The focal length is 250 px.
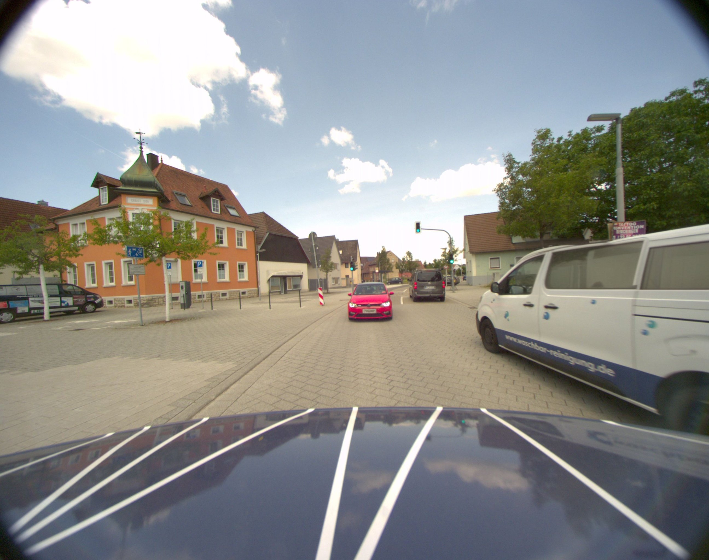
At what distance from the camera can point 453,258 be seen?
24.6 metres

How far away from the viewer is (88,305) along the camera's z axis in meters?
15.8

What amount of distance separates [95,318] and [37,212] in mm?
29477

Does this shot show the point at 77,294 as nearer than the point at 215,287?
Yes

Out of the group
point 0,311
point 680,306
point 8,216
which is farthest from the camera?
point 8,216

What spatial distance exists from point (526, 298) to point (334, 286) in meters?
38.9

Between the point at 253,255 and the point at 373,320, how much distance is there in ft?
68.4

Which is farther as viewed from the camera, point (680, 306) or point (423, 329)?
point (423, 329)

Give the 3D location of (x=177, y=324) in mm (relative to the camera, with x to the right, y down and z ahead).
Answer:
(-7782, 1806, 10858)

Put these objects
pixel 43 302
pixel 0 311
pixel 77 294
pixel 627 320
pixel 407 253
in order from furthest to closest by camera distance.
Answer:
pixel 407 253 → pixel 77 294 → pixel 43 302 → pixel 0 311 → pixel 627 320

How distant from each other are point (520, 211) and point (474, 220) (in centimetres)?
2765

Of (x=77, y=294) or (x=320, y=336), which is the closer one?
(x=320, y=336)

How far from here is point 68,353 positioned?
21.2 ft

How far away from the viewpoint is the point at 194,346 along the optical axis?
673cm

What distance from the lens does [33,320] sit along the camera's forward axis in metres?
14.2

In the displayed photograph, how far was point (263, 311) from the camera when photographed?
14040mm

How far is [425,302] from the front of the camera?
15506 millimetres

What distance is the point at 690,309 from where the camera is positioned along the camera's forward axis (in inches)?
74.9

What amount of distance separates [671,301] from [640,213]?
2827 centimetres

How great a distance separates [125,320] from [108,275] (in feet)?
33.8

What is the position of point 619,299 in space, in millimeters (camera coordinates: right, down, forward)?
(2583, 163, 2442)

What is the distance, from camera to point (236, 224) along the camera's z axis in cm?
2469

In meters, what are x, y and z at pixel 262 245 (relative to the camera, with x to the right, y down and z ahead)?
(-10.32, -4.14, 27.47)
